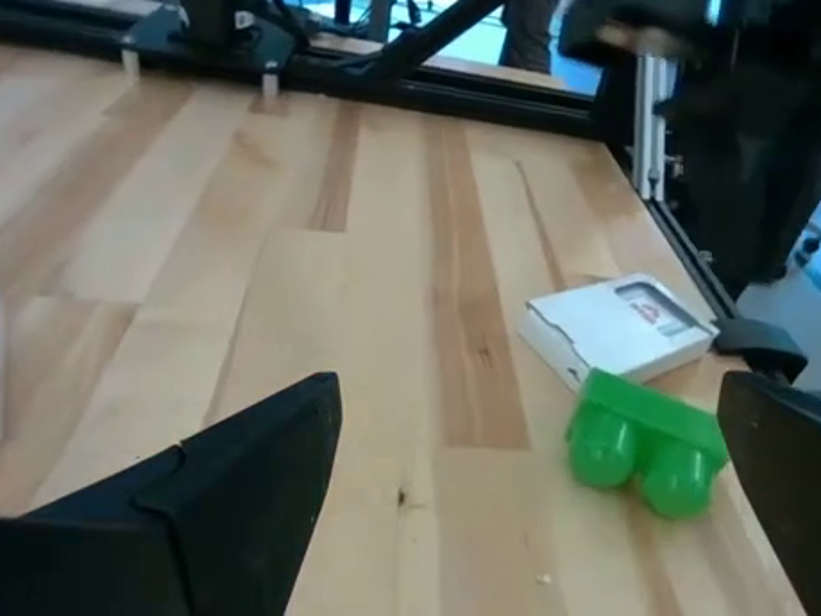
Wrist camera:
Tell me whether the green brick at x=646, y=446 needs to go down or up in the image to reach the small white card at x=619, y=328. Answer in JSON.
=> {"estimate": "up"}
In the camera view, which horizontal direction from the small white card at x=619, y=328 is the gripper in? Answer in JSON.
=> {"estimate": "left"}
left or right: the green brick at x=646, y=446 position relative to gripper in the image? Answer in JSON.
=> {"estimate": "right"}
